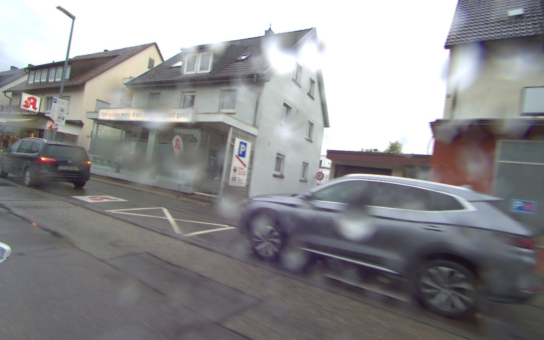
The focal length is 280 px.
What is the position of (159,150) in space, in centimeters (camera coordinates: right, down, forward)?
(-543, -124, 1340)

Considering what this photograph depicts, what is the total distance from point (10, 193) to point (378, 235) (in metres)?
10.4

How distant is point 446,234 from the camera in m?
3.59

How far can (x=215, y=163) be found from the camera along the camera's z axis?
45.6 feet

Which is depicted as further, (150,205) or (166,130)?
(166,130)

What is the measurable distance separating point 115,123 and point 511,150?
1687cm

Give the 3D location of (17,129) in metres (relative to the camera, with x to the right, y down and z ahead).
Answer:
(-19.96, -3.65, 21.81)

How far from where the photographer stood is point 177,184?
1255 centimetres

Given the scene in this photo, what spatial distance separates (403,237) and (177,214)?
6377 mm

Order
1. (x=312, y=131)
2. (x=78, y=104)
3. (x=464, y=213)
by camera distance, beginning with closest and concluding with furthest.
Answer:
(x=464, y=213) < (x=312, y=131) < (x=78, y=104)

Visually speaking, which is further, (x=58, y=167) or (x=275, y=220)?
(x=58, y=167)

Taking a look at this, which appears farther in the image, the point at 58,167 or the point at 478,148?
the point at 58,167

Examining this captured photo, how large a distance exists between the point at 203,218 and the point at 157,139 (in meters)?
7.30

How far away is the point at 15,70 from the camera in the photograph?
38505 millimetres

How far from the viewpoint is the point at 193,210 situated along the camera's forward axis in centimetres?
908

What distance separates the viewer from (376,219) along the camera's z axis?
4.02 metres

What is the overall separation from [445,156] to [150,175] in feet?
40.0

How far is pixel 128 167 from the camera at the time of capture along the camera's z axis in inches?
571

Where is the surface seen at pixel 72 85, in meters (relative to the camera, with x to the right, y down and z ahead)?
(-14.81, -6.58, 20.65)

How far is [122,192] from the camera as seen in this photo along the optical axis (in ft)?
36.6

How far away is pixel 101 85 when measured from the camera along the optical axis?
2220cm

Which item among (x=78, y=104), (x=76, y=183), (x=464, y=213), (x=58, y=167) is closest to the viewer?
(x=464, y=213)

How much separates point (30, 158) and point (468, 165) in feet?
45.0
